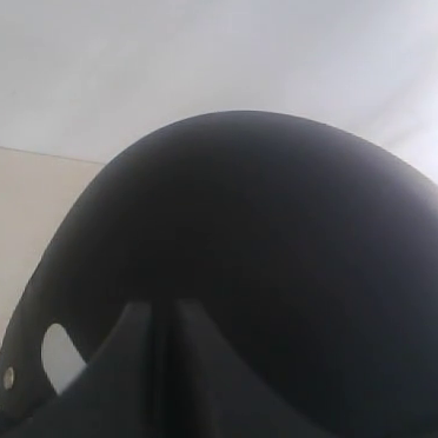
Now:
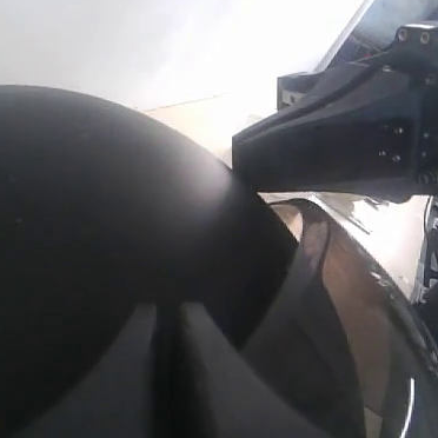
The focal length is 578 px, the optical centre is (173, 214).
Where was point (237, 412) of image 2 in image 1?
on the gripper
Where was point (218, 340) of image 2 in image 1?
on the gripper
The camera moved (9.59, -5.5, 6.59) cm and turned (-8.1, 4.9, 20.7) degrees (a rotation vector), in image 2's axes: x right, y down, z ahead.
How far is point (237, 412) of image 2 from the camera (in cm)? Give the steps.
Match in image 1: it moves with the camera, so can't triangulate
Depth ≈ 7.5 cm
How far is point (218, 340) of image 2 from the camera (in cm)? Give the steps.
Match in image 1: it moves with the camera, so can't triangulate
Depth ≈ 9.9 cm
